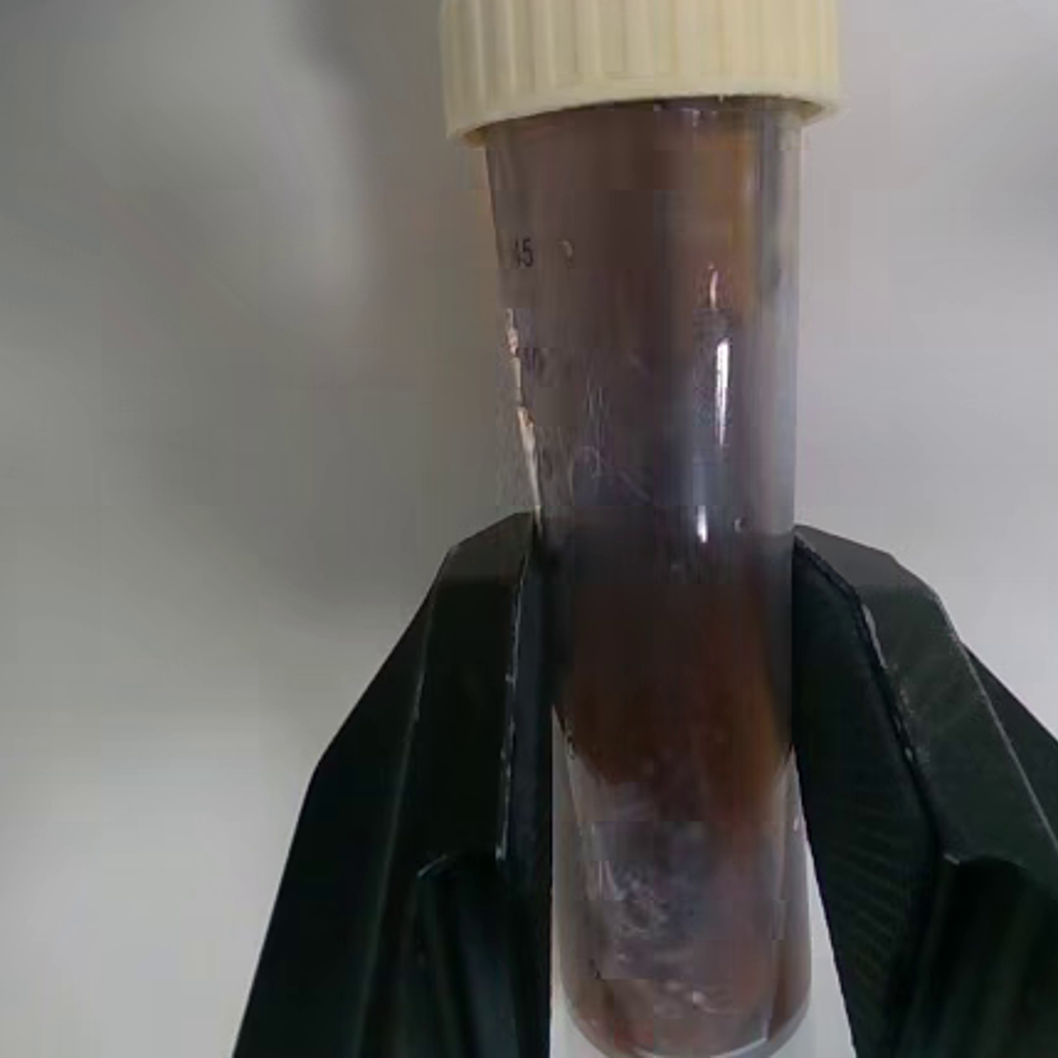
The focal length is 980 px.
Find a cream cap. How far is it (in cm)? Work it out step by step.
Location: (691, 11)
Endpoints: (442, 42), (833, 15)
Size in pixels = √((833 - 442)² + (42 - 15)²) = 392 px
True size ≈ 3.0 cm
Distance = focal length × true size / size in pixels = 980 × 3.0 / 392 = 7.5 cm
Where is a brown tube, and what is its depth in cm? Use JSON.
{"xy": [642, 218], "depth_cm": 7.4}
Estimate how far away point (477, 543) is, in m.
0.09
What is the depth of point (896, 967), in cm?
6.5
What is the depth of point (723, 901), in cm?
9.0
